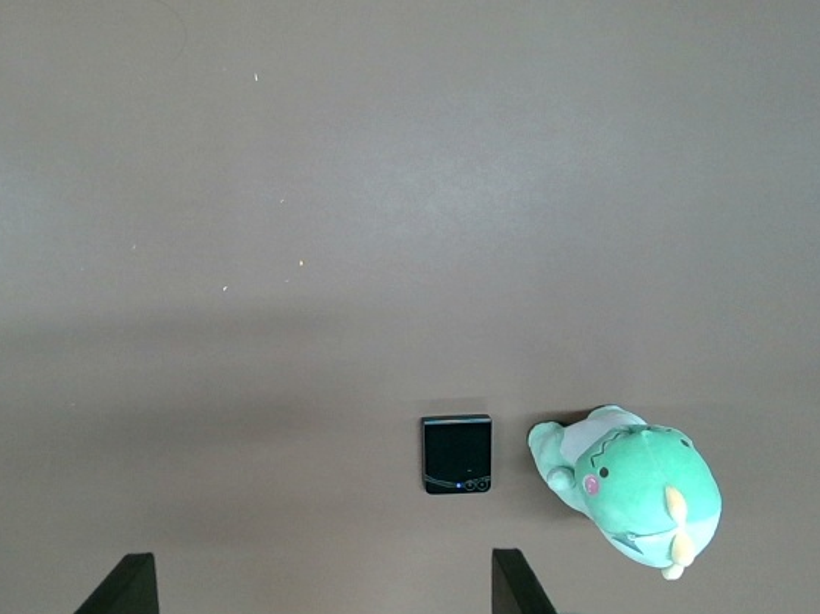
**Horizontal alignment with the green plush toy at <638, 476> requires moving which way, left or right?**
right

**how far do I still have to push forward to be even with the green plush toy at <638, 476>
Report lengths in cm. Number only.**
25.8

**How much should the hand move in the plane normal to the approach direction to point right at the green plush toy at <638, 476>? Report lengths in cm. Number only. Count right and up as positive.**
[22.3, -6.3]

